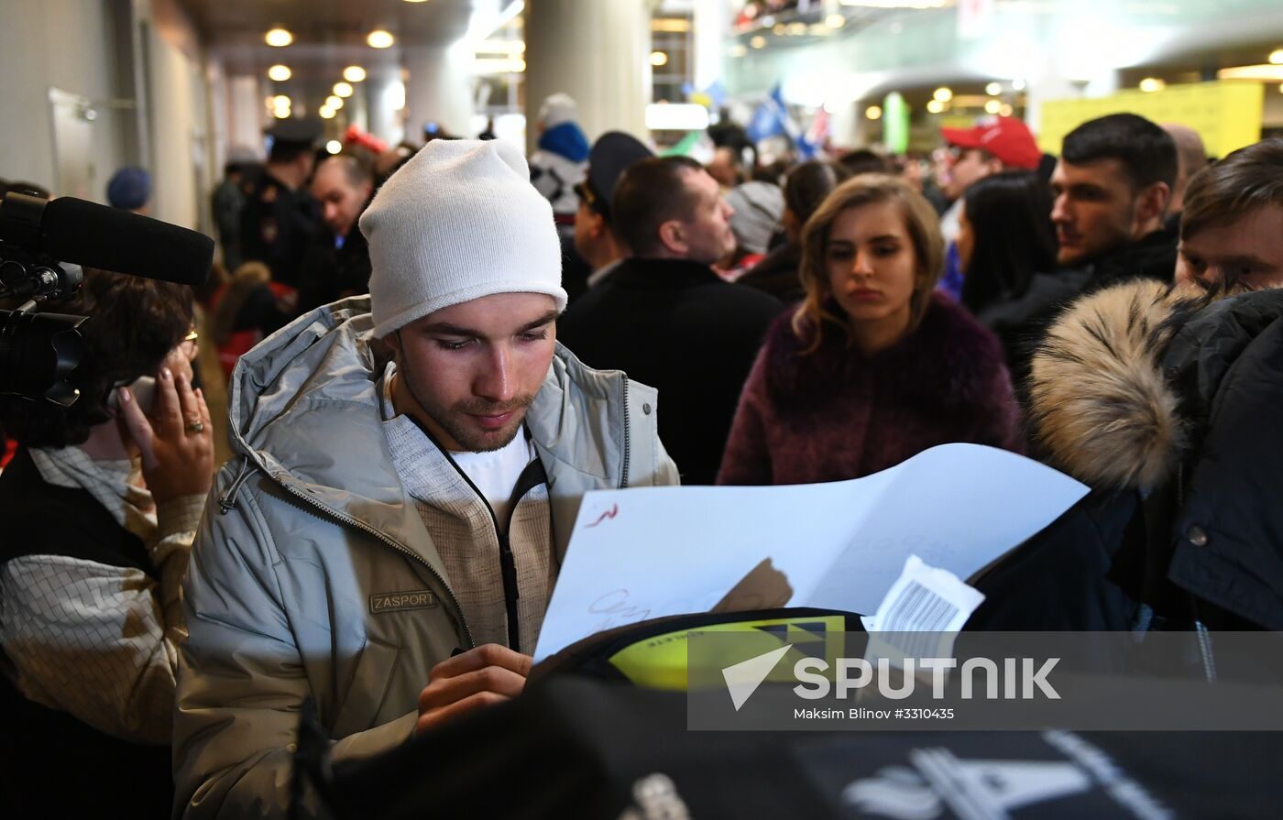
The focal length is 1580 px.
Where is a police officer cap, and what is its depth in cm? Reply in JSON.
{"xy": [611, 166], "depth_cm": 358.7}
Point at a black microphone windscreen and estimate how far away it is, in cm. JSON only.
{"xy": [125, 242], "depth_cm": 143.7}
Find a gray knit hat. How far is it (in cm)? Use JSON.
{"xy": [458, 233], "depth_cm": 158.3}
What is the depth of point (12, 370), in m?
1.45
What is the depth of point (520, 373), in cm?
161.0
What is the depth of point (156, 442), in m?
1.93
